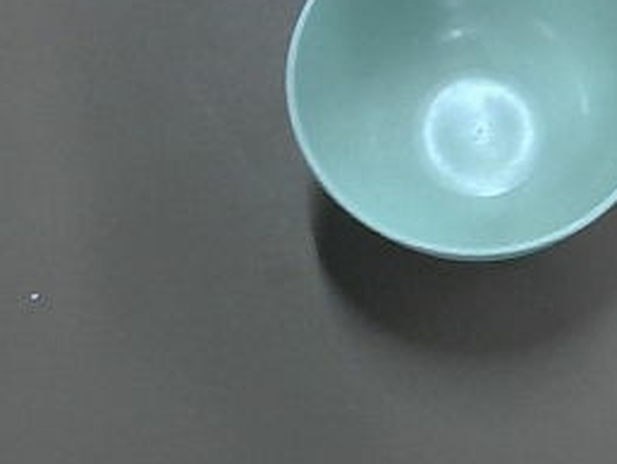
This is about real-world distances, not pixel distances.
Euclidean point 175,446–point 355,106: 14.6 cm.
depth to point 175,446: 42.7 cm.
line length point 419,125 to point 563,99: 5.7 cm.
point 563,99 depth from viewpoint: 43.2 cm.
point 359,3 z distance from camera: 42.0 cm.
